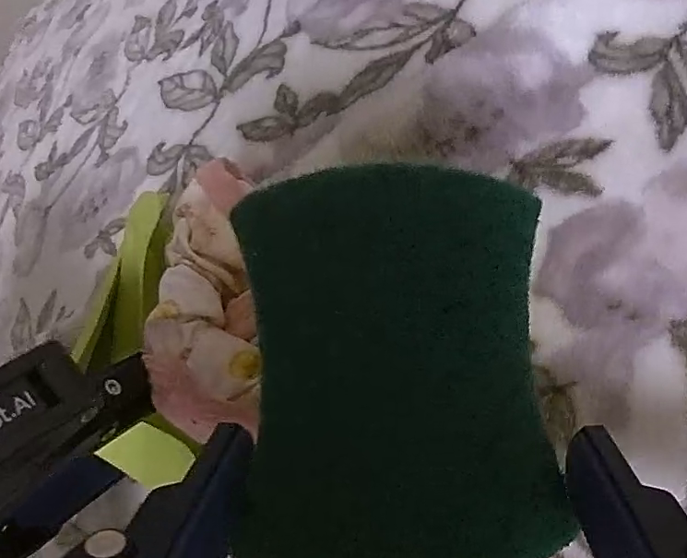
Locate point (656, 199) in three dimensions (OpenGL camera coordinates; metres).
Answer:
(0.083, 0.021, -0.133)

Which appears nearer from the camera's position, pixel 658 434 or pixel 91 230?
pixel 658 434

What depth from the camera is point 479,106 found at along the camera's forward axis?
16.7 centimetres

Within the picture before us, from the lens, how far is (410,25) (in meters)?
0.200

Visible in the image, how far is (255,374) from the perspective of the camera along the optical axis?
0.483 feet

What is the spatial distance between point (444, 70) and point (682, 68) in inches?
2.91

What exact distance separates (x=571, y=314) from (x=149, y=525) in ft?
0.364

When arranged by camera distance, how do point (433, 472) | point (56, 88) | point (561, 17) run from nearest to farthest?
point (433, 472), point (561, 17), point (56, 88)

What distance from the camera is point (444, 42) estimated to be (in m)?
0.188

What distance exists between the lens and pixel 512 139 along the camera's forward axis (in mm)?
162

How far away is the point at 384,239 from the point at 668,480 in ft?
0.289

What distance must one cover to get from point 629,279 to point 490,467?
0.066m

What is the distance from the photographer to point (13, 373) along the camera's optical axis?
0.101m

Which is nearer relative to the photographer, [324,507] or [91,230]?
[324,507]

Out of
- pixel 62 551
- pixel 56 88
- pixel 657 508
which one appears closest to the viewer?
pixel 657 508

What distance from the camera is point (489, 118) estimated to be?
16.8 centimetres

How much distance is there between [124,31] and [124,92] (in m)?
0.073

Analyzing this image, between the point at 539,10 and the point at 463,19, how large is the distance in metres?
0.038

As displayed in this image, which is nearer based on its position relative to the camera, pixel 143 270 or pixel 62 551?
pixel 143 270

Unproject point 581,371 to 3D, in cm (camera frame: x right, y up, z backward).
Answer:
(6.0, -2.3, -13.2)

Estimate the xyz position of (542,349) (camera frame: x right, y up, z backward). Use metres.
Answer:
(0.051, -0.018, -0.140)

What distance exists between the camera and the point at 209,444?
0.107m

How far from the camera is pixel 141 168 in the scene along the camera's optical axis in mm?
269
